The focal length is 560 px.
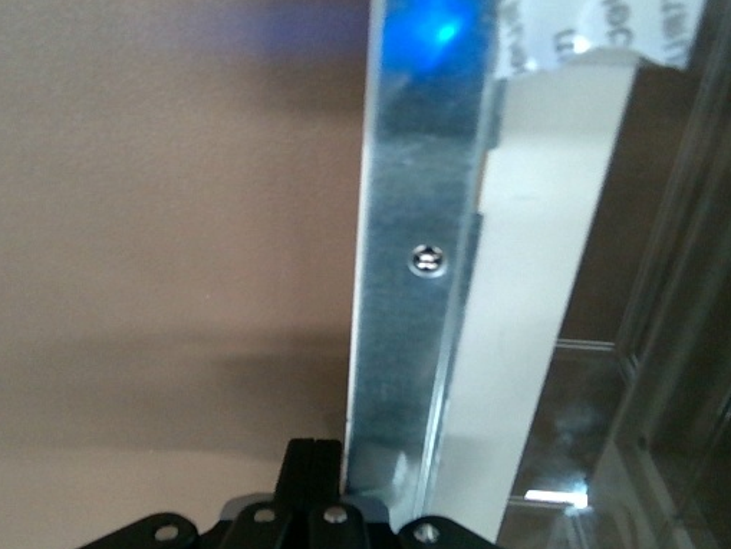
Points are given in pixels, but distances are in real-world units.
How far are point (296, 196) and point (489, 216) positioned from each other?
0.170ft

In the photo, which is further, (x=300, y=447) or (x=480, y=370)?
(x=300, y=447)

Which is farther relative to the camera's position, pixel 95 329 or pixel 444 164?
pixel 95 329

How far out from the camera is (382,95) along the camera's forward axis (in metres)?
0.083

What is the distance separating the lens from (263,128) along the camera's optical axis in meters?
0.121

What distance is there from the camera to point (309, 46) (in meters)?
0.113

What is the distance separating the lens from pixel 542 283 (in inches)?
3.97

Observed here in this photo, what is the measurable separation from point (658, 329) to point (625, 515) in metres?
0.077

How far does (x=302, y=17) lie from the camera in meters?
0.110

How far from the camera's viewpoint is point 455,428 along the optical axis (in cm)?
12.0

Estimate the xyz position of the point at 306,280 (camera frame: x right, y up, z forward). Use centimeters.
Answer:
(-1.5, -0.2, 14.1)

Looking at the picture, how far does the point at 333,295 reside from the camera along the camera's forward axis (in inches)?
5.64

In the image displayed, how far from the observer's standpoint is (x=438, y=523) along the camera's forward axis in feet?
0.337

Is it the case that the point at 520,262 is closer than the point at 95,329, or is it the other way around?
the point at 520,262

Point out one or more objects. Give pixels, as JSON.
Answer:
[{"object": "dark glass window", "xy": [694, 358]}]

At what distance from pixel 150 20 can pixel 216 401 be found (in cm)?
10.3

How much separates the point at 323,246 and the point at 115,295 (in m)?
0.056

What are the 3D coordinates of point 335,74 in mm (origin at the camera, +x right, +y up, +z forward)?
(-6, 42, 116)
